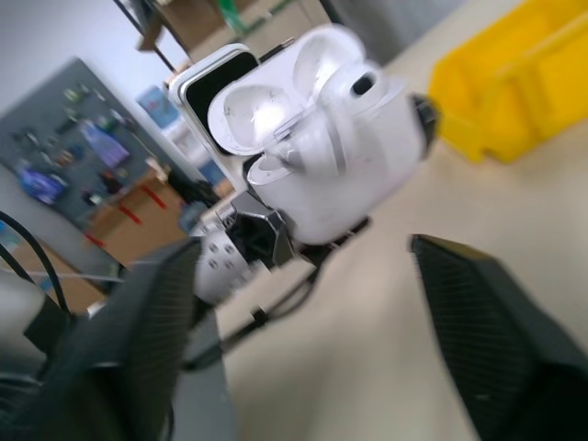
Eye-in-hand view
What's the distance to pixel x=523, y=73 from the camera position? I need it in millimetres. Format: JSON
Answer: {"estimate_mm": 278}
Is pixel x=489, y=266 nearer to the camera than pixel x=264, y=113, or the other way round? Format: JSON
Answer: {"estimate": "pixel x=489, y=266"}
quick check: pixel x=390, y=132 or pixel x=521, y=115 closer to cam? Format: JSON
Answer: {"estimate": "pixel x=390, y=132"}
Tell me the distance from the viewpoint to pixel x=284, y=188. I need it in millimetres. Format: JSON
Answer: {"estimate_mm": 127}
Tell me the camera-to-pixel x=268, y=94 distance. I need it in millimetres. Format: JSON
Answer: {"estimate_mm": 125}
